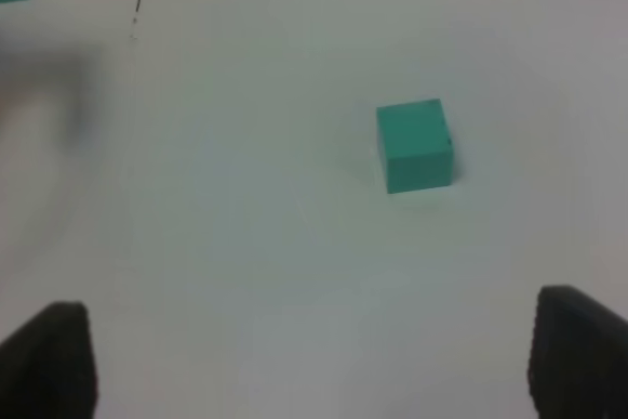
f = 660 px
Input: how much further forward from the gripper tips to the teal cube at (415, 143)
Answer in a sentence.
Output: It's 26.8 cm.
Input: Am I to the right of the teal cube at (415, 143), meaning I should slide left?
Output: no
